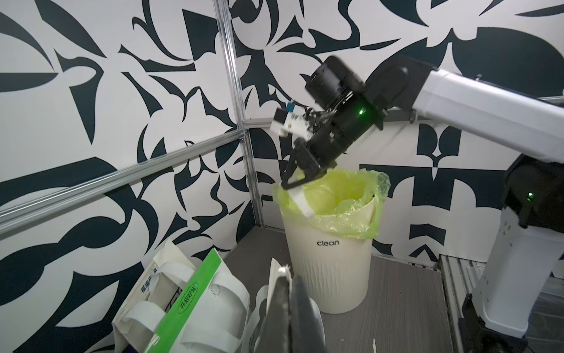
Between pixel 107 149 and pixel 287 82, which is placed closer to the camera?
pixel 107 149

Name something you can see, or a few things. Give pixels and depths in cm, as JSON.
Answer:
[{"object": "narrow white strip", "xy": [300, 201], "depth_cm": 42.3}, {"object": "green liner", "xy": [353, 205], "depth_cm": 42.7}]

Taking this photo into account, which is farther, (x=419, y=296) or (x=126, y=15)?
(x=419, y=296)

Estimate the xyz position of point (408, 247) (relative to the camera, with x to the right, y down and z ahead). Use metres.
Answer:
(0.442, 0.229, 0.717)

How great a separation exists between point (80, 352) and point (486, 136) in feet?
2.853

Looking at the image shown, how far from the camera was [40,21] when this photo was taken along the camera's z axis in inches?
15.47

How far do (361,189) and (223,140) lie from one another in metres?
0.517

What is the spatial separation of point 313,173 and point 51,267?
1.860 feet

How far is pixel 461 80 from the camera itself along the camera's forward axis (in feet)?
0.830

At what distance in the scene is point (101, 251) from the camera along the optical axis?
1.679 feet

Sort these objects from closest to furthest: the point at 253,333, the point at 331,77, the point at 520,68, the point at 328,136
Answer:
the point at 331,77 < the point at 328,136 < the point at 253,333 < the point at 520,68

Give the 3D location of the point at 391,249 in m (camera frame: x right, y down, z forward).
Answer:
(0.399, 0.248, 0.751)

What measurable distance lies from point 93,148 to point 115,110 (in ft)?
0.317

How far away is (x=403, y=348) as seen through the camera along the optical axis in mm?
467

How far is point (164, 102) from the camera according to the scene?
604mm

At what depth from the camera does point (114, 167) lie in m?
0.516

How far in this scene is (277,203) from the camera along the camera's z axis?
50.7 centimetres

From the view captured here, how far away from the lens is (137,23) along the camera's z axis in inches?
20.71
